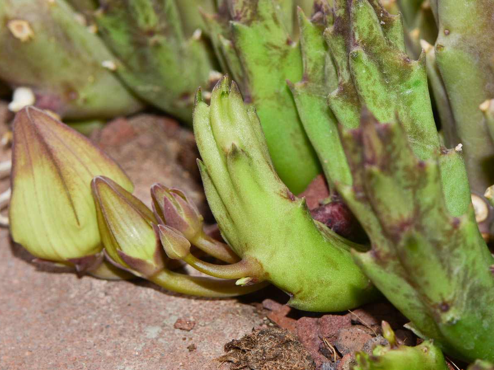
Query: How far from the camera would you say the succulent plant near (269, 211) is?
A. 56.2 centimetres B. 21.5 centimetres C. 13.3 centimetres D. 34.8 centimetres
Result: B
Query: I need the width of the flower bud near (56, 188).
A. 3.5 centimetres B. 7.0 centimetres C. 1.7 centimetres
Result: A
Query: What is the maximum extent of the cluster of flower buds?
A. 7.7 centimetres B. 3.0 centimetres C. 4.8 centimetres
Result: A
